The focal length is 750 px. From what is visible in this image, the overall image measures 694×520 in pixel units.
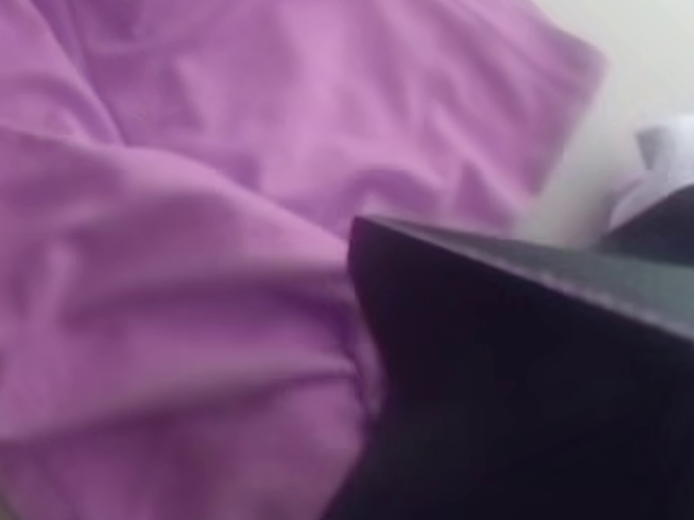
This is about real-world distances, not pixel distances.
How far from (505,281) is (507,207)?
20.8 centimetres

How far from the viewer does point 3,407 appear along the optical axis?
188 millimetres

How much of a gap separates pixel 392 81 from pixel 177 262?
11.5 centimetres

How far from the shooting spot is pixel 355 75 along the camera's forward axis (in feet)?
0.87

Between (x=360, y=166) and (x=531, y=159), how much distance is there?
7.7 cm

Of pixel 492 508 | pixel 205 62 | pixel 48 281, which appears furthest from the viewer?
pixel 205 62

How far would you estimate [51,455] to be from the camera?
207 millimetres

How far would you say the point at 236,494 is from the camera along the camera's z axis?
0.681ft

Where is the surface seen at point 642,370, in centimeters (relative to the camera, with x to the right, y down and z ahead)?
(2.6, 1.1, 6.2)

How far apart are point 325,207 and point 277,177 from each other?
0.02 meters

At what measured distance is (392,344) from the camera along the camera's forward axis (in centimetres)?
10.7

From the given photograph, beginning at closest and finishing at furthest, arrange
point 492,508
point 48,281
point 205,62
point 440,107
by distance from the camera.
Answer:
1. point 492,508
2. point 48,281
3. point 205,62
4. point 440,107

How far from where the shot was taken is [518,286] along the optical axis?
0.08 metres

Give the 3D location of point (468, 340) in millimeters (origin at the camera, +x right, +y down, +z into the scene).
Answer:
(15, 10, 88)

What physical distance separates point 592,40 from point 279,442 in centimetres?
21.3

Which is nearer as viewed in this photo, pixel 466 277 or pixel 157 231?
pixel 466 277

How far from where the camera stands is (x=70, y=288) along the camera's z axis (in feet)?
0.64

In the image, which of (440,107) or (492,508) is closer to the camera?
(492,508)

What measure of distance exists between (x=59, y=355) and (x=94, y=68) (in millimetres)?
92

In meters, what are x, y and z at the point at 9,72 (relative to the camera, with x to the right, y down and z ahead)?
(-0.100, -0.054, 0.201)

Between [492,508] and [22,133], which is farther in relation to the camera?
[22,133]

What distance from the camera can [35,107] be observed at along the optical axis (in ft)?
0.67

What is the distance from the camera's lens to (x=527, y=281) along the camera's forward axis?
0.250 ft
